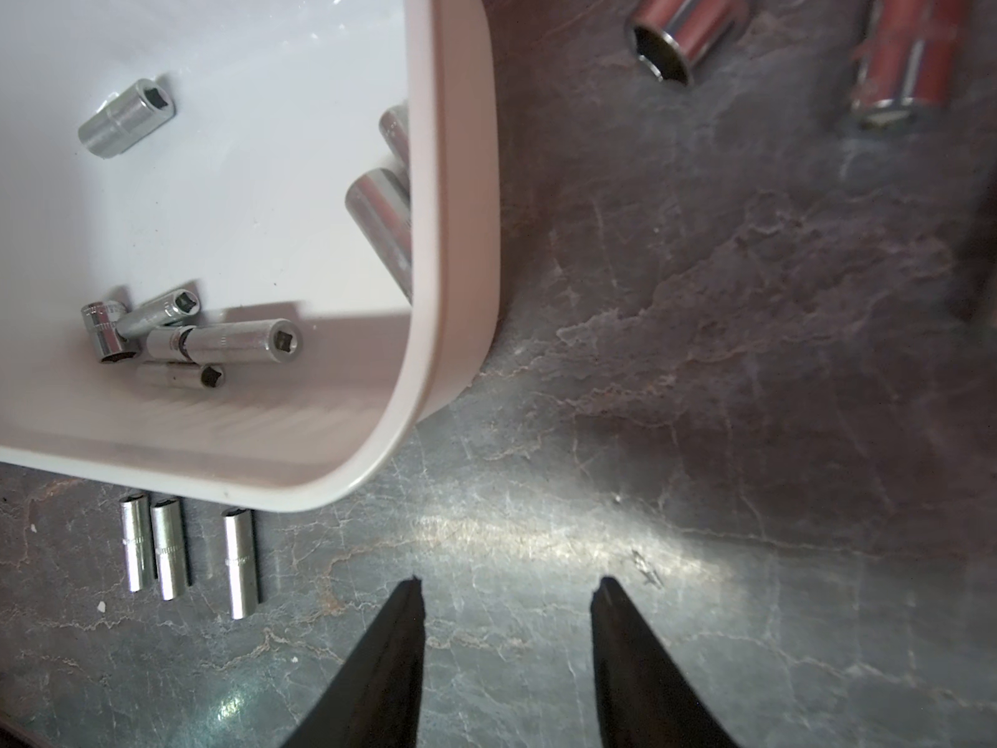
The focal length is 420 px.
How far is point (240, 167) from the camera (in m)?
0.178
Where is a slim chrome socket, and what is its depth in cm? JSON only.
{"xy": [241, 554], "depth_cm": 19.4}
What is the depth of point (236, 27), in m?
0.171
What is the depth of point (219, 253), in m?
0.187
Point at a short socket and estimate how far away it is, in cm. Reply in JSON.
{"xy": [112, 346], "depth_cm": 20.3}
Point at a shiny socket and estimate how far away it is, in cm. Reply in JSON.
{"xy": [378, 198], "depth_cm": 14.2}
